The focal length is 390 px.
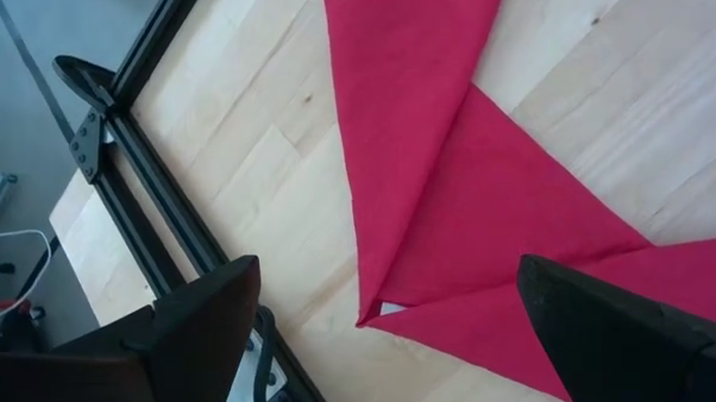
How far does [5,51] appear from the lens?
2.409 metres

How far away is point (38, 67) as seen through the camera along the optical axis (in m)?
2.223

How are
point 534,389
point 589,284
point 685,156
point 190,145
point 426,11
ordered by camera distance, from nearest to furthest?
1. point 589,284
2. point 685,156
3. point 534,389
4. point 426,11
5. point 190,145

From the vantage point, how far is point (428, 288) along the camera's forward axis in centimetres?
25.2

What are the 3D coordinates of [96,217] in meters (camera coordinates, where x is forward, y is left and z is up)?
(0.431, 0.296, -0.018)

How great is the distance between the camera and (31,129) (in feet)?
7.340

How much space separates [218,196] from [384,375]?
21.1cm

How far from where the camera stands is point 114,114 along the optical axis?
1.308 feet

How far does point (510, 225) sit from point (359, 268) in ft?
0.336

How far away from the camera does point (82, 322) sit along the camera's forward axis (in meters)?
1.934

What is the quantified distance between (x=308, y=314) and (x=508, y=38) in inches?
9.53

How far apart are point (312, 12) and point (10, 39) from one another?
3.080m

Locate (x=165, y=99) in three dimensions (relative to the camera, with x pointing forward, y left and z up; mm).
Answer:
(391, 196, 103)

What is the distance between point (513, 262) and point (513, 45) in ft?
0.447

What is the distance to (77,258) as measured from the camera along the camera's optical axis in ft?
1.462

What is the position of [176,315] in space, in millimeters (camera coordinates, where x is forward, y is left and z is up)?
(69, 33, -21)

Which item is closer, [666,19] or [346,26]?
[666,19]

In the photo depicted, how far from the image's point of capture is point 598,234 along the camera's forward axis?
8.38 inches

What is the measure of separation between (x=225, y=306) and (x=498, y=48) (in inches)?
9.33

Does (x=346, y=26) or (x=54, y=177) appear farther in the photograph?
(x=54, y=177)

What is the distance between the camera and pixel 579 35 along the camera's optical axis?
0.750ft

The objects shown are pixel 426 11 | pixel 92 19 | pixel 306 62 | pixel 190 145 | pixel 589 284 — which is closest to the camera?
pixel 589 284

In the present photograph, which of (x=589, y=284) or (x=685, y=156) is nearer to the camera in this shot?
(x=589, y=284)
